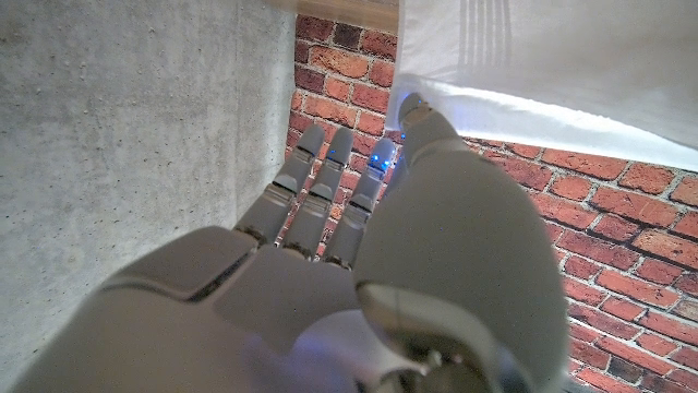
The surface at (561, 247) — depth?
72.1 centimeters
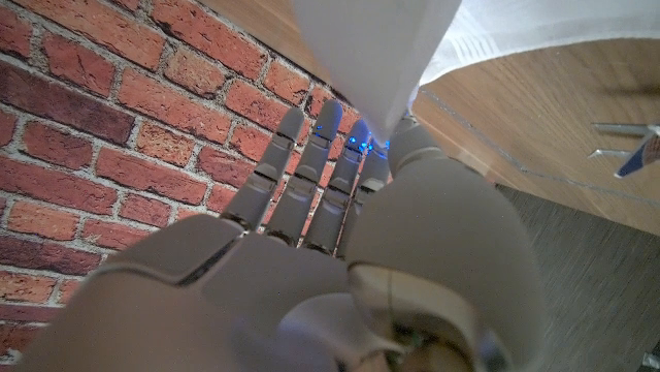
The surface at (563, 258) — depth?
138.2 centimeters
